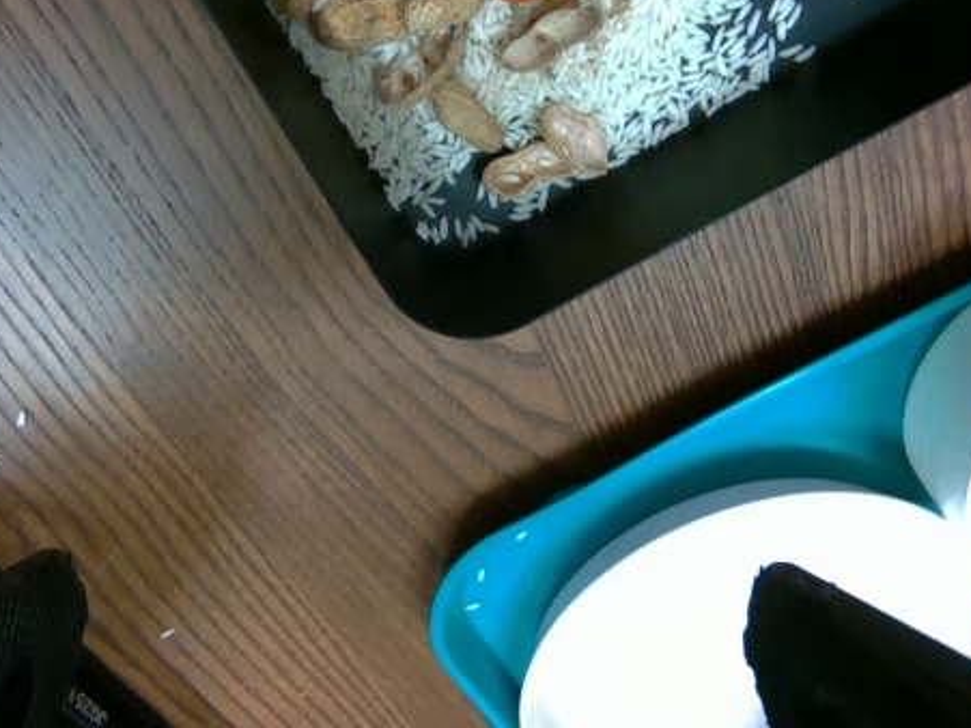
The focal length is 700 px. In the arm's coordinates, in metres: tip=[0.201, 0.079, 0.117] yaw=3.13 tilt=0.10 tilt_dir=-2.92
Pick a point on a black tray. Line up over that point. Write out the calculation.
Black tray: at (911, 39)
Where the gripper would land: (377, 281)
Error right in the picture ≈ 0.135 m
Error up in the picture ≈ 0.068 m
Picture right, in the arm's axes = (cos(yaw), sin(yaw)) = (cos(3.13), sin(3.13)) = (-1.000, 0.012)
Picture up, in the arm's axes = (-sin(yaw), cos(yaw)) = (-0.012, -1.000)
Move = error right · picture right + error up · picture up = 0.135 · (-1.000, 0.012) + 0.068 · (-0.012, -1.000) = (-0.136, -0.066) m
New position = tip + move = (0.201, 0.079) + (-0.136, -0.066) = (0.065, 0.013) m
Distance to move = √((-0.136)² + (-0.066)²) = 0.151 m
Already lined up (within 0.02 m)? 0.151 ≥ 0.02, so no
